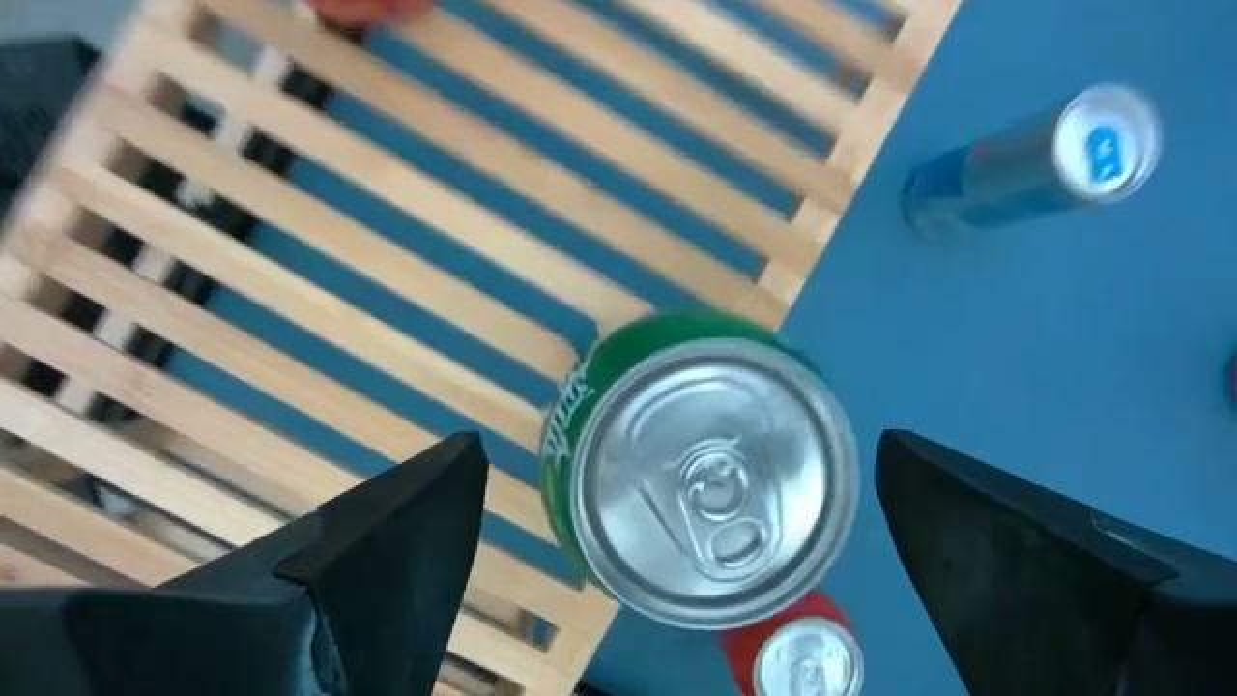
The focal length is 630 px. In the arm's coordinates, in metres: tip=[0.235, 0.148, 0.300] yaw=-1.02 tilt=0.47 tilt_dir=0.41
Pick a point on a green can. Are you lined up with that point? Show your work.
Green can: pixel (702, 466)
Spot straight below the gripper: (665, 457)
Offset right in the image ≈ 0.008 m
Offset up in the image ≈ -0.002 m
Image right, in the arm's axes = (cos(yaw), sin(yaw)) = (cos(-1.02), sin(-1.02)) = (0.523, -0.852)
Image up, in the arm's axes = (-sin(yaw), cos(yaw)) = (0.852, 0.523)
Move = offset right * image right + offset up * image up = 0.008 * (0.523, -0.852) + (-0.002) * (0.852, 0.523) = (0.002, -0.008) m
Goal = tip + move = (0.235, 0.148) + (0.002, -0.008) = (0.237, 0.140) m
Length of the move = sqrt(0.002^2 + (-0.008)^2) = 0.008 m
Lined up (within 0.02 m)? 0.008 < 0.02, so yes
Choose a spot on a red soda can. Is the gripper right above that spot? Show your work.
Red soda can: pixel (793, 654)
Spot straight below the gripper: (665, 457)
Offset right in the image ≈ 0.081 m
Offset up in the image ≈ -0.100 m
Image right, in the arm's axes = (cos(yaw), sin(yaw)) = (cos(-1.02), sin(-1.02)) = (0.523, -0.852)
Image up, in the arm's axes = (-sin(yaw), cos(yaw)) = (0.852, 0.523)
Move = offset right * image right + offset up * image up = 0.081 * (0.523, -0.852) + (-0.100) * (0.852, 0.523) = (-0.043, -0.121) m
Goal = tip + move = (0.235, 0.148) + (-0.043, -0.121) = (0.192, 0.027) m
Length of the move = sqrt((-0.043)^2 + (-0.121)^2) = 0.128 m
Lined up (within 0.02 m)? 0.128 >= 0.02, so no
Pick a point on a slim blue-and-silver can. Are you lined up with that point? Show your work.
Slim blue-and-silver can: pixel (1071, 157)
Spot straight below the gripper: (665, 457)
Offset right in the image ≈ 0.208 m
Offset up in the image ≈ 0.128 m
Image right, in the arm's axes = (cos(yaw), sin(yaw)) = (cos(-1.02), sin(-1.02)) = (0.523, -0.852)
Image up, in the arm's axes = (-sin(yaw), cos(yaw)) = (0.852, 0.523)
Move = offset right * image right + offset up * image up = 0.208 * (0.523, -0.852) + 0.128 * (0.852, 0.523) = (0.218, -0.110) m
Goal = tip + move = (0.235, 0.148) + (0.218, -0.110) = (0.453, 0.038) m
Length of the move = sqrt(0.218^2 + (-0.110)^2) = 0.244 m
Lined up (within 0.02 m)? 0.244 >= 0.02, so no
